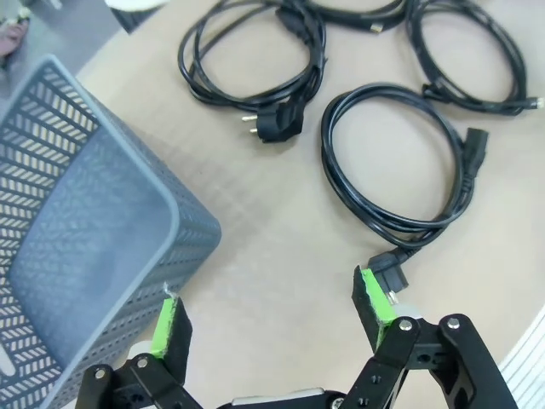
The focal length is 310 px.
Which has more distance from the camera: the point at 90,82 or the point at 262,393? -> The point at 90,82
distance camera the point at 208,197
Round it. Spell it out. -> Twenty-nine centimetres
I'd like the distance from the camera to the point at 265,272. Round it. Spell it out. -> Twenty-eight centimetres
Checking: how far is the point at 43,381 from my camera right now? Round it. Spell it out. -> Twenty-four centimetres
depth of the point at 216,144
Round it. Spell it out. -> Thirty centimetres
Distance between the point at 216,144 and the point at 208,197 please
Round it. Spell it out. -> Five centimetres
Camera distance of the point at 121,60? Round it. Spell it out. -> Thirty-three centimetres
